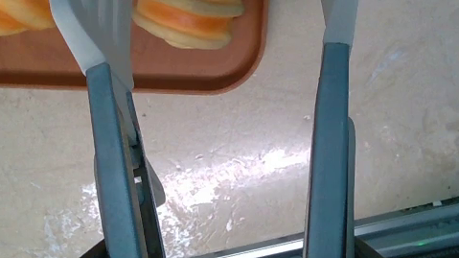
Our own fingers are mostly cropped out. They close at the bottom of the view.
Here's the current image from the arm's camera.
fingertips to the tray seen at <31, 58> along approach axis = 16.7 cm.
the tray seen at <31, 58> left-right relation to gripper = Left.
